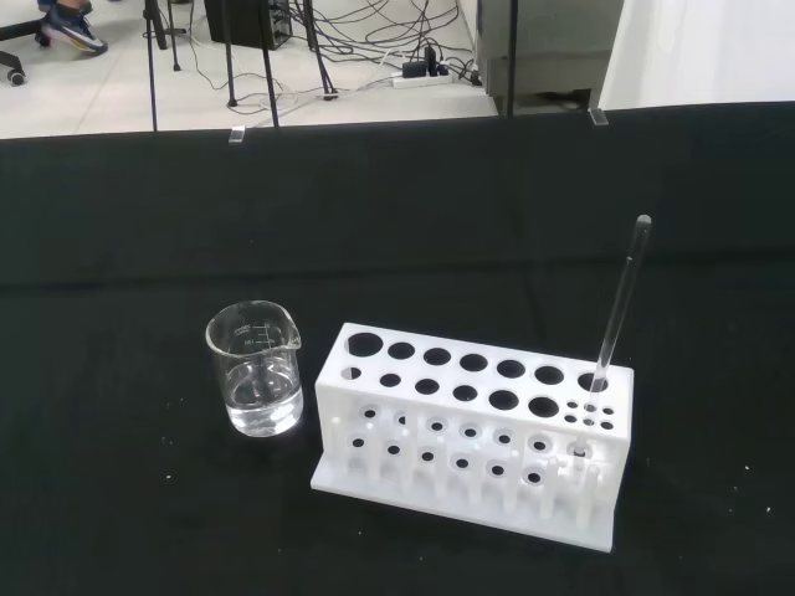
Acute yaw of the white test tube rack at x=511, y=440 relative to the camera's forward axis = 73°
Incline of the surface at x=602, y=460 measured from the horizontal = 88°
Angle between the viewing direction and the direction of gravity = 50°
